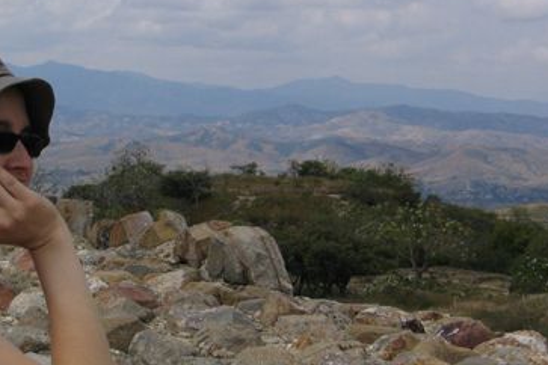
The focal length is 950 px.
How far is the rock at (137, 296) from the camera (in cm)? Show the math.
Opposite edges: (110, 285), (159, 304)
True span ≈ 32.0 cm
Apparent span = √((159 - 110)² + (304 - 285)²) = 53 px
Depth = focal length · true span / apparent span = 950 · 32.0 / 53 = 573.6 cm
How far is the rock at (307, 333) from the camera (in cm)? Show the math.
Opposite edges: (274, 332), (340, 330)
True span ≈ 35.9 cm
Apparent span = √((340 - 274)² + (332 - 330)²) = 66 px
Depth = focal length · true span / apparent span = 950 · 35.9 / 66 = 516.7 cm
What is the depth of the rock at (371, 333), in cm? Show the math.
Opposite edges: (351, 325), (399, 330)
True span ≈ 26.4 cm
Apparent span = √((399 - 351)² + (330 - 325)²) = 48 px
Depth = focal length · true span / apparent span = 950 · 26.4 / 48 = 522.5 cm
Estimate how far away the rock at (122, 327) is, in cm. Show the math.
Opposite edges: (123, 296), (123, 351)
True span ≈ 26.8 cm
Apparent span = 351 - 296 = 55 px
Depth = focal length · true span / apparent span = 950 · 26.8 / 55 = 462.9 cm
